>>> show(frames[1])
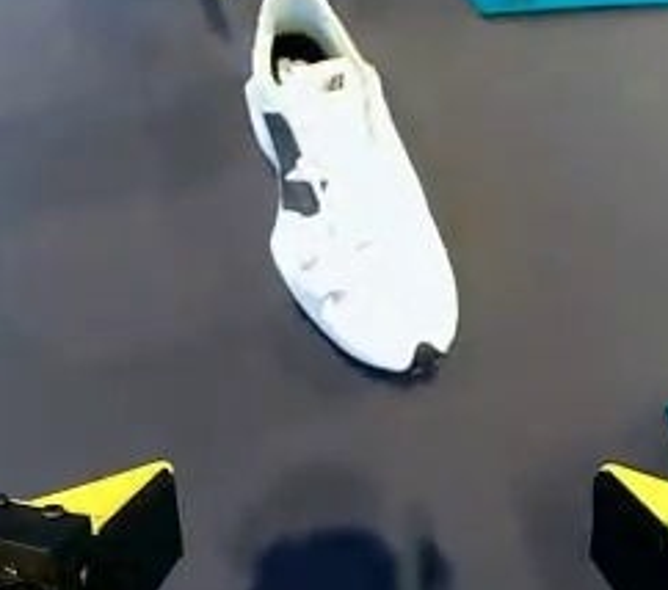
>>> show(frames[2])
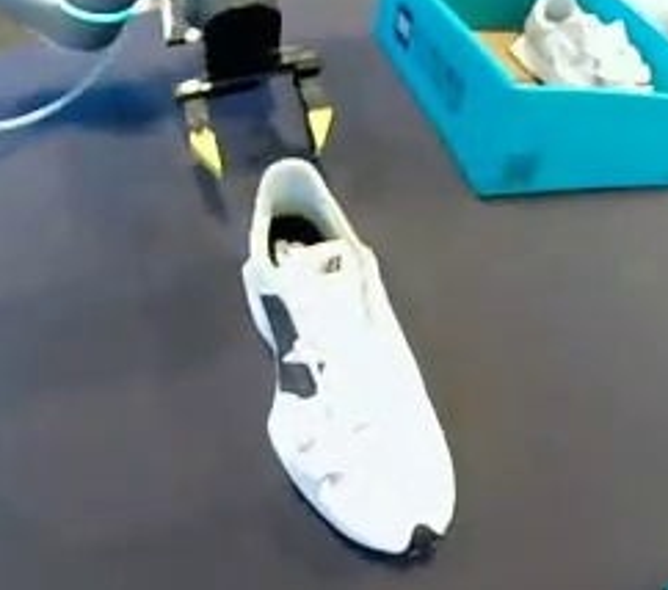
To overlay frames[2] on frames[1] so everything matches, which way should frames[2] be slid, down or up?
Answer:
Up
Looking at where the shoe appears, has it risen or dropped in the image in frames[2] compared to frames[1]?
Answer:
Dropped
